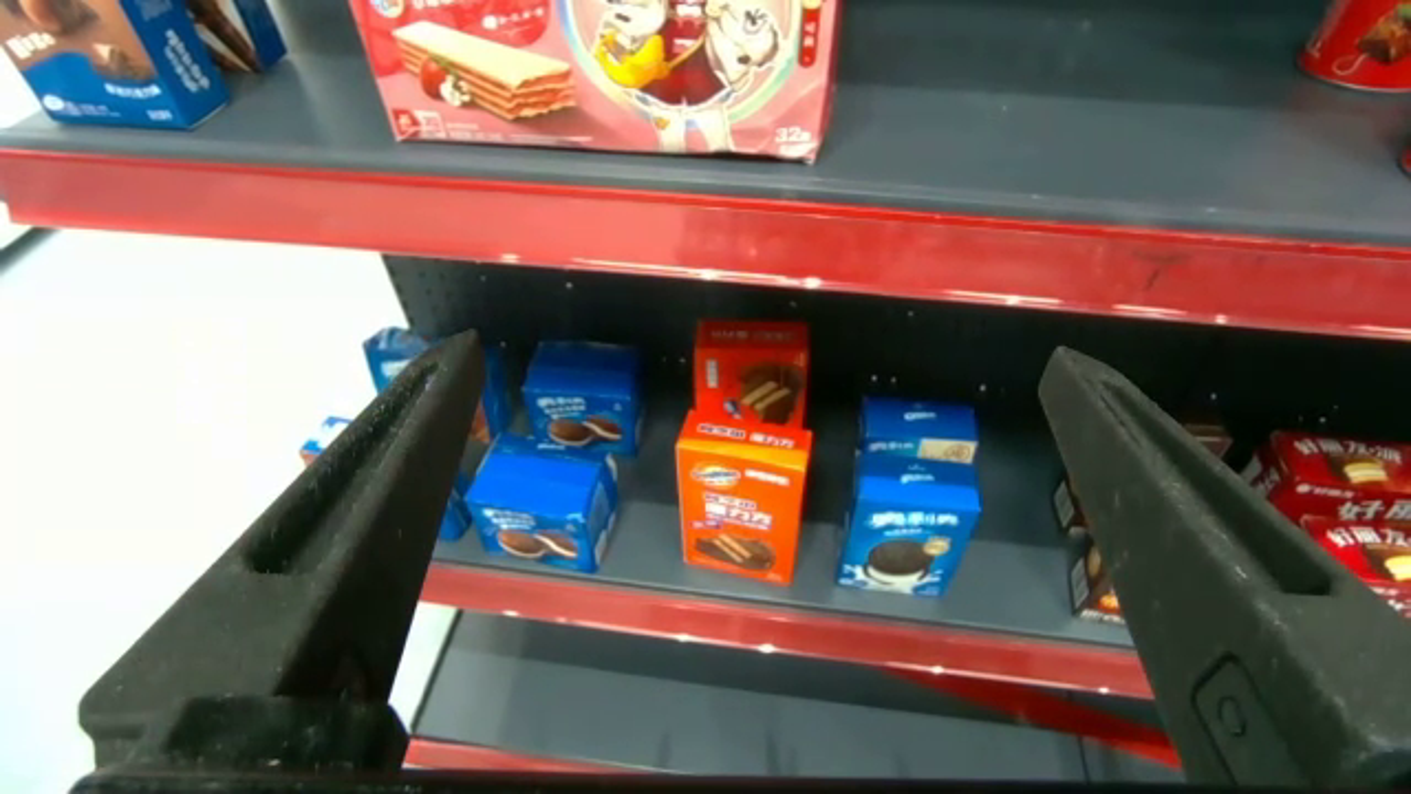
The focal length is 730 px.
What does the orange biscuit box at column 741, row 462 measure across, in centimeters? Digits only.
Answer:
10.2
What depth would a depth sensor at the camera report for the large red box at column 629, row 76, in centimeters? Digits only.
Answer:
34.1
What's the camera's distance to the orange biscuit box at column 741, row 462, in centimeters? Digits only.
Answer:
56.5
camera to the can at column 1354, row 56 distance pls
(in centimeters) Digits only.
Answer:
42.0
